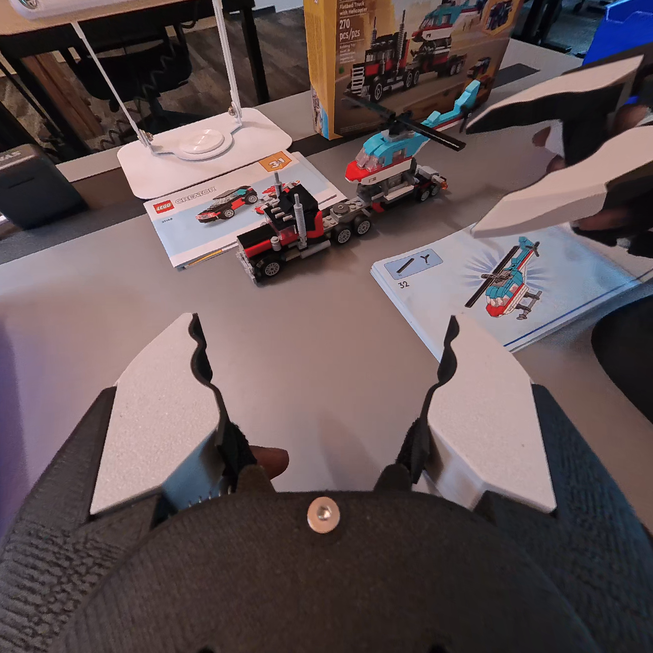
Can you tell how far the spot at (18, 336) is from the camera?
Approx. 248mm
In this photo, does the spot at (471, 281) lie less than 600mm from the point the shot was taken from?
Yep
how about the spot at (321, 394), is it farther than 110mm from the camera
Yep
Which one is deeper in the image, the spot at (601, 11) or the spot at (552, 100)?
The spot at (601, 11)
